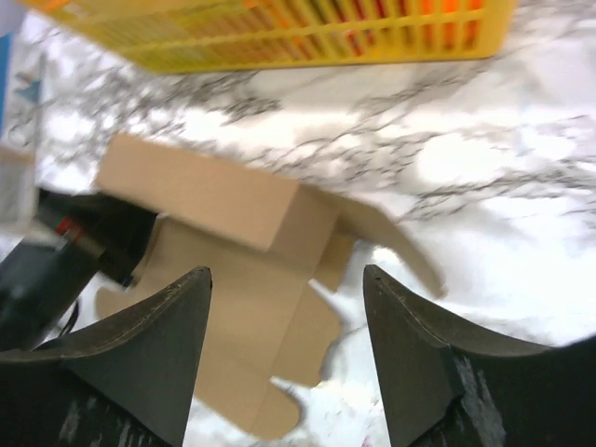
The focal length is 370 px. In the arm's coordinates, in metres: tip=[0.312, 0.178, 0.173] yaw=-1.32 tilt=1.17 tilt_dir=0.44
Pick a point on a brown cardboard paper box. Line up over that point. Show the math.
Brown cardboard paper box: at (267, 233)
Spot straight below the gripper: (376, 295)
Offset right in the picture ≈ -0.042 m
Offset up in the picture ≈ 0.033 m
Picture right, in the arm's axes = (cos(yaw), sin(yaw)) = (cos(-1.32), sin(-1.32)) = (0.248, -0.969)
Picture up, in the arm's axes = (-sin(yaw), cos(yaw)) = (0.969, 0.248)
Move = offset right × picture right + offset up × picture up = -0.042 × (0.248, -0.969) + 0.033 × (0.969, 0.248) = (0.022, 0.049) m
Target = tip + move = (0.312, 0.178) + (0.022, 0.049) = (0.334, 0.227) m
Distance to move = √(0.022² + 0.049²) = 0.054 m
Already lined up (within 0.02 m)? 0.054 ≥ 0.02, so no
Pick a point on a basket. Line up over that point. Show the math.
Basket: at (170, 36)
Spot straight below the gripper: (376, 295)
Offset right in the picture ≈ -0.145 m
Offset up in the picture ≈ 0.225 m
Picture right, in the arm's axes = (cos(yaw), sin(yaw)) = (cos(-1.32), sin(-1.32)) = (0.248, -0.969)
Picture up, in the arm's axes = (-sin(yaw), cos(yaw)) = (0.969, 0.248)
Move = offset right × picture right + offset up × picture up = -0.145 × (0.248, -0.969) + 0.225 × (0.969, 0.248) = (0.182, 0.196) m
Target = tip + move = (0.312, 0.178) + (0.182, 0.196) = (0.494, 0.374) m
Distance to move = √(0.182² + 0.196²) = 0.267 m
Already lined up (within 0.02 m)? 0.267 ≥ 0.02, so no
